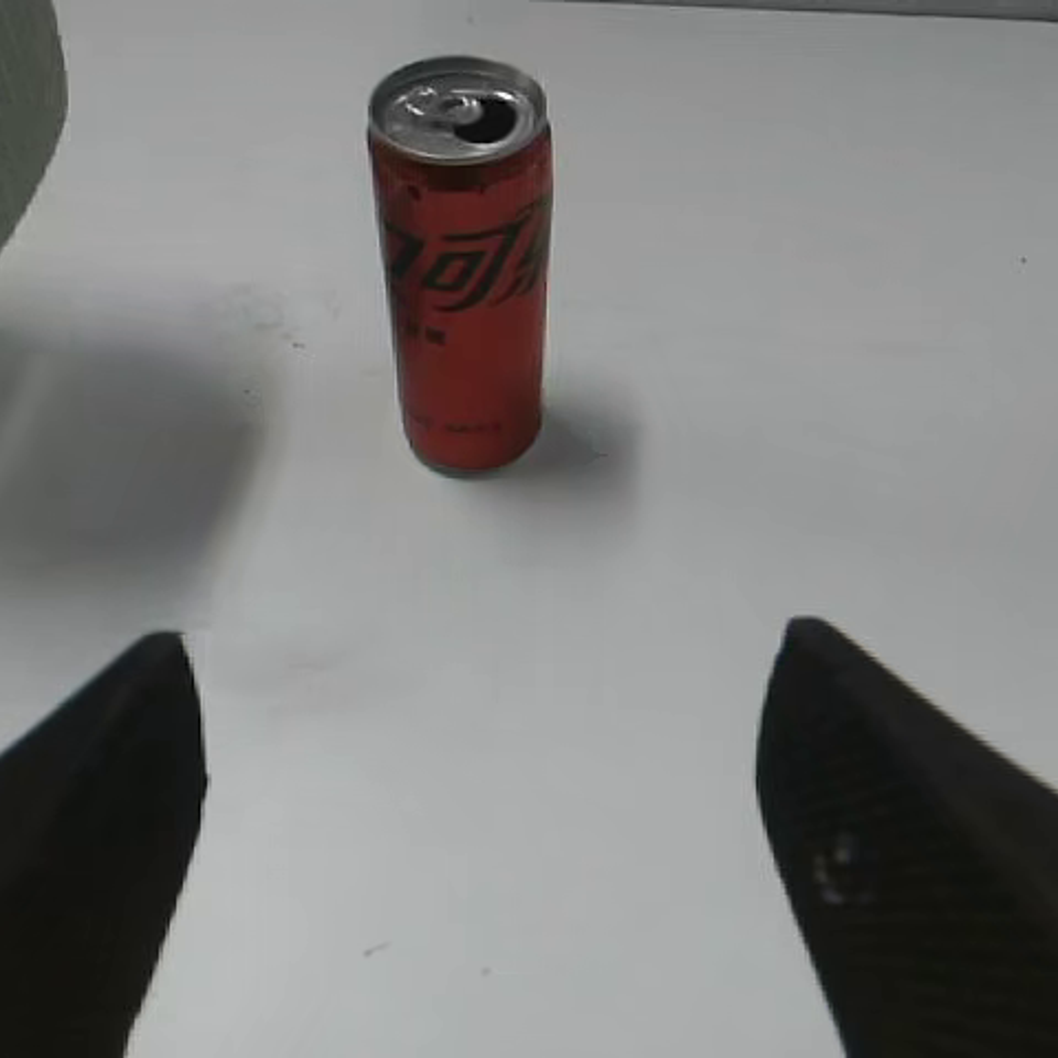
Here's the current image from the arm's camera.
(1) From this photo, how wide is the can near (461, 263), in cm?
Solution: Roughly 5.2 cm.
